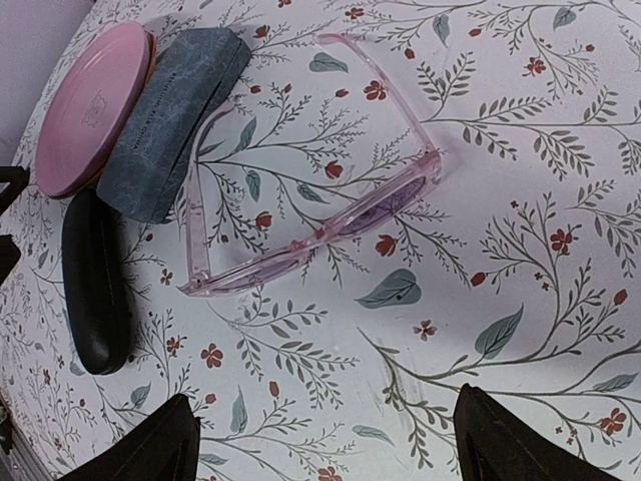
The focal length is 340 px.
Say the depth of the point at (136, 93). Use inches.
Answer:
9.4 in
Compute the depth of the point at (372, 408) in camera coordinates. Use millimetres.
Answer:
166 mm
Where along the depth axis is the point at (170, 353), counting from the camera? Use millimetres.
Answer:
216 mm
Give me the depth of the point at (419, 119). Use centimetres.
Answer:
18.9 cm
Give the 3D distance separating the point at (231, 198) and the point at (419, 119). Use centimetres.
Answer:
13.0 cm
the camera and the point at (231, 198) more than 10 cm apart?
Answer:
Yes
